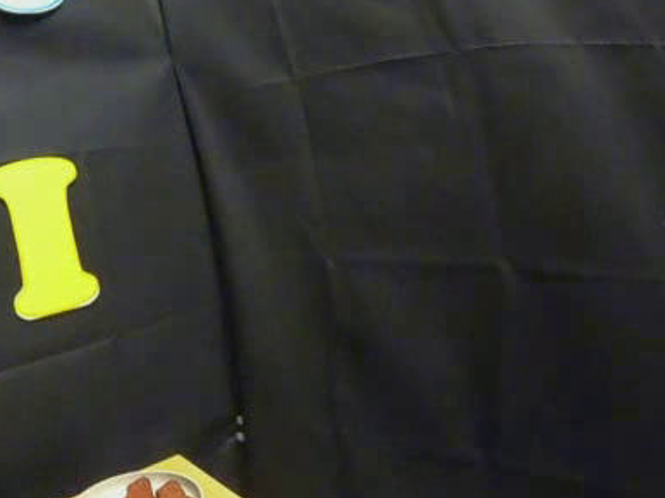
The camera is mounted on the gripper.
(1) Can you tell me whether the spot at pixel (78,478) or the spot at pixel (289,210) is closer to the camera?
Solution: the spot at pixel (78,478)
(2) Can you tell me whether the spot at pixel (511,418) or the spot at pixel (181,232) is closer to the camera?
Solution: the spot at pixel (511,418)
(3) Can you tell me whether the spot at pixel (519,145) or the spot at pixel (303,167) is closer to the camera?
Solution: the spot at pixel (519,145)
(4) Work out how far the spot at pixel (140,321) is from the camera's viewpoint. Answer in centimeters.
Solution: 96.2 centimetres
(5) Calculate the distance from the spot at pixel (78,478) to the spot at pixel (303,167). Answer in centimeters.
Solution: 76.9 centimetres
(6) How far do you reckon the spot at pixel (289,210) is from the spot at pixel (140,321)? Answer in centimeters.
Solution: 37.0 centimetres
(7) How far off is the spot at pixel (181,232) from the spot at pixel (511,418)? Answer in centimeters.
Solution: 71.9 centimetres
